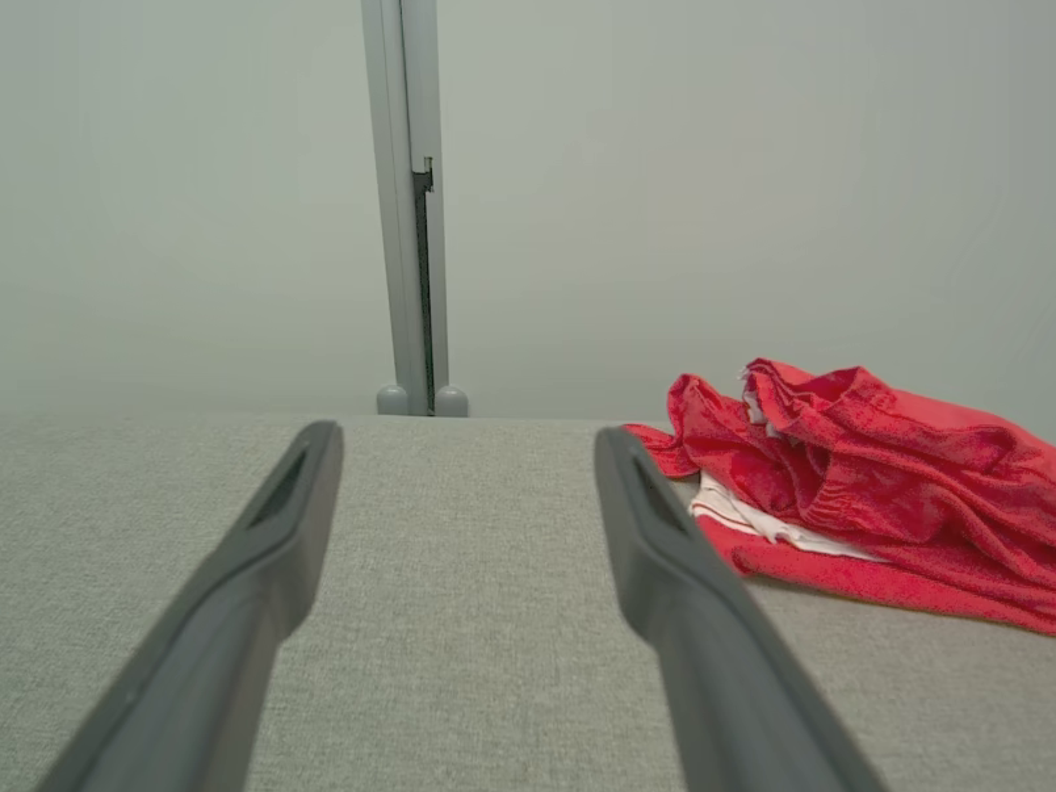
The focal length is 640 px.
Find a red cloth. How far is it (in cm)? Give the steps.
Pixel: (902, 472)
Edges: (852, 596), (896, 390)
Size in pixels = √((896 - 852)² + (596 - 390)²) = 211 px
Physical size ≈ 9.8 cm
Distance from the camera = focal length · physical size / size in pixels = 640 · 9.8 / 211 = 29.7 cm
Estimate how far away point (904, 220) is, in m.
0.630
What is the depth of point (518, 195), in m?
0.658
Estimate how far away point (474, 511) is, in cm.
36.1
